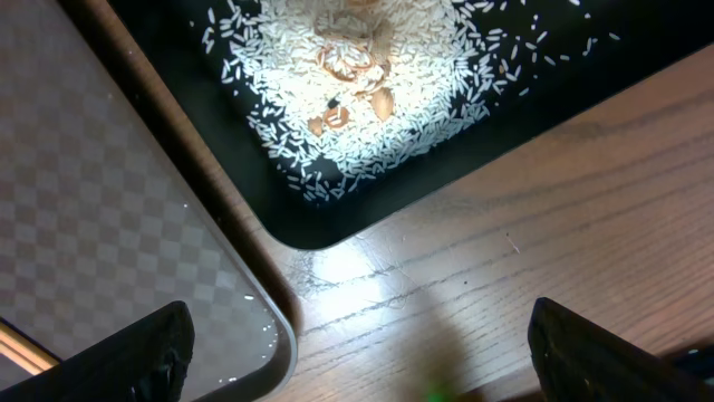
Find the left/right offset of the black tray located at <663, 31> relative to the tips of the gripper. Report lengths in cm.
Answer: right: 15.5
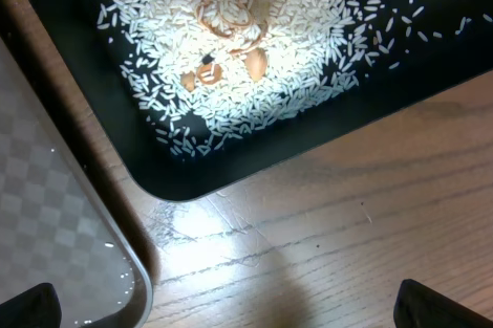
Find the left/right offset of the black tray located at <448, 61> relative to the tips of the gripper. Report lengths in cm.
Answer: right: 12.0
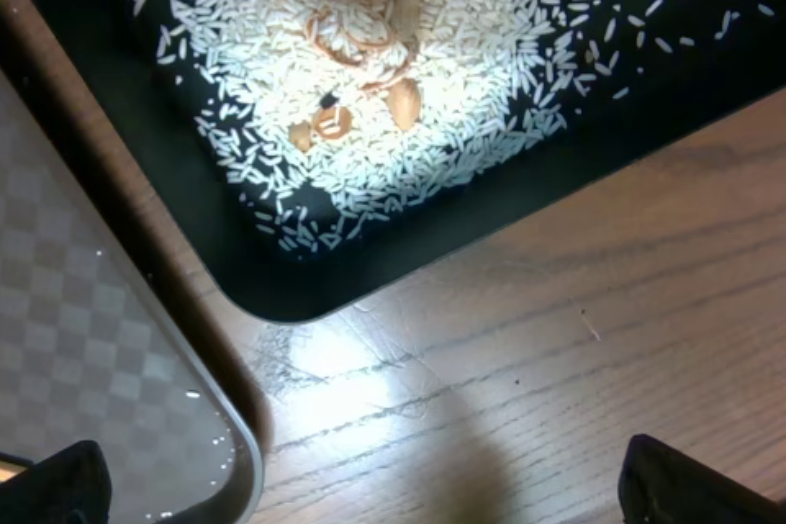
Find the left/right offset of the black tray located at <727, 72> relative to the tips of the gripper. Report lengths in cm.
Answer: right: 12.3
